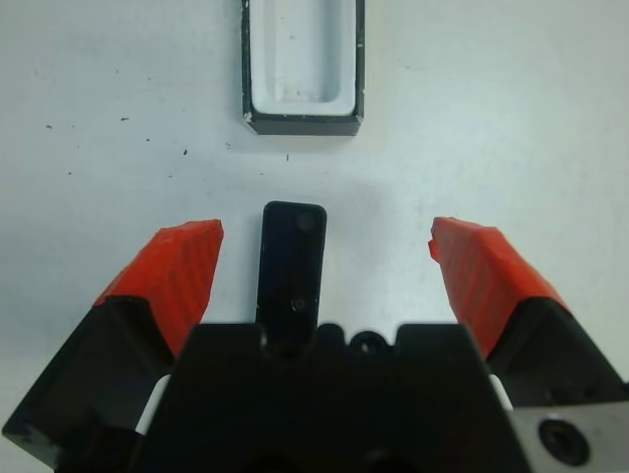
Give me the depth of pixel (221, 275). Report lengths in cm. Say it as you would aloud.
Fifteen centimetres.
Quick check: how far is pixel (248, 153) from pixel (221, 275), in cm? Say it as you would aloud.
Six centimetres.
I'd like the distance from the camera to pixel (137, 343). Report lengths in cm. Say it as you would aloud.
Seven centimetres.
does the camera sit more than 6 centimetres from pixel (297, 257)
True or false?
True.
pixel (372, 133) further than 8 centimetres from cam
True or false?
True.
